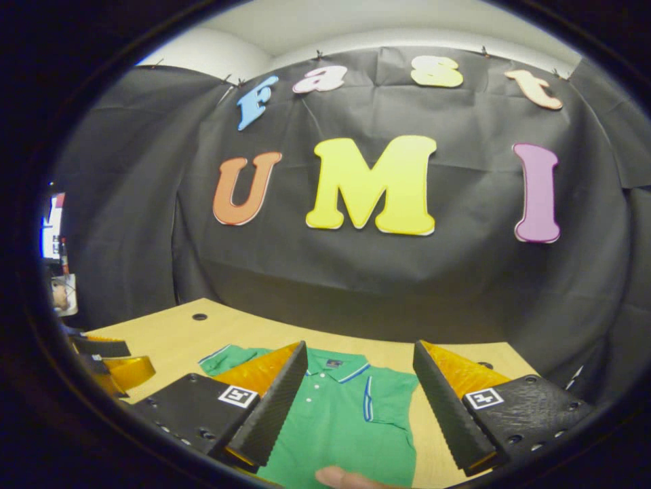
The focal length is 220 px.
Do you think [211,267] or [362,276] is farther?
[211,267]

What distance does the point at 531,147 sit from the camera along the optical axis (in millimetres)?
321

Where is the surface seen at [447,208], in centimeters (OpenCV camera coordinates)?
(29.6, -10.5, 46.3)

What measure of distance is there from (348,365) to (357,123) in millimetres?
775

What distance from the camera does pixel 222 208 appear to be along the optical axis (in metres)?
0.764

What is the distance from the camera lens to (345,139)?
0.599 meters

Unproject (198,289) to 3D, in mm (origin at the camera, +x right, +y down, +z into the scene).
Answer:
(-582, 217, 831)

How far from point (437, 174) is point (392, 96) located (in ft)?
1.265

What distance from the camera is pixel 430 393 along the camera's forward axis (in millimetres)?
82

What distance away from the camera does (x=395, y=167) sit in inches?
20.74

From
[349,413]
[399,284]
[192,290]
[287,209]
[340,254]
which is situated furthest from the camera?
[192,290]

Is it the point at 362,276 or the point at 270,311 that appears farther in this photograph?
the point at 270,311

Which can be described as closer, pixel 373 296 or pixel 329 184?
pixel 373 296

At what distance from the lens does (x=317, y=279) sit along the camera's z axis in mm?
597

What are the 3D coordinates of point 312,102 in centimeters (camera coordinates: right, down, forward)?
(-8.4, -62.3, 67.1)

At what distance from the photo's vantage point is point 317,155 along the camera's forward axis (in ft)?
2.088

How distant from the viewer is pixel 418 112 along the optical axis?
51.0 centimetres

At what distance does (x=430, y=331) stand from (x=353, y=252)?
338 mm

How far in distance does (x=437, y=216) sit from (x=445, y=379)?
47.8cm

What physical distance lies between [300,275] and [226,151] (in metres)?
0.712

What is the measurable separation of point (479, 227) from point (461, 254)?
0.089m

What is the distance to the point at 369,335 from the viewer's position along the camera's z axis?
22.76 inches

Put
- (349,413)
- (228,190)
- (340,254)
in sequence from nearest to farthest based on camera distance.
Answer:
1. (349,413)
2. (340,254)
3. (228,190)
